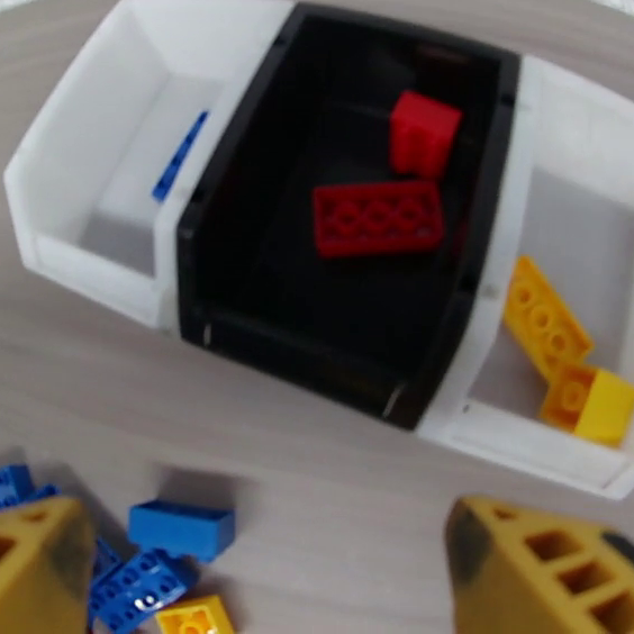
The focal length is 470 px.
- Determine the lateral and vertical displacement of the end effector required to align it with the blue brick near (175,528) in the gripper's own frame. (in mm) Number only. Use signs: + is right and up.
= -49, -108
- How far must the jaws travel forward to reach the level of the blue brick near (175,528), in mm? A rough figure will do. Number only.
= 73
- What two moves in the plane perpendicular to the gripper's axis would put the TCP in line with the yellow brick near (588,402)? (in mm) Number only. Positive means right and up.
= 136, -32
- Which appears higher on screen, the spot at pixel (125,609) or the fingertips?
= the fingertips
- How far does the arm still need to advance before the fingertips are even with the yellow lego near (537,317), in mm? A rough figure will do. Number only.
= 123
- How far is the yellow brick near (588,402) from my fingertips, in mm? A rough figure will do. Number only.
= 156
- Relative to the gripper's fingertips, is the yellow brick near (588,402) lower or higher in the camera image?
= higher
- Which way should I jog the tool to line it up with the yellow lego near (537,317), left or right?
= right
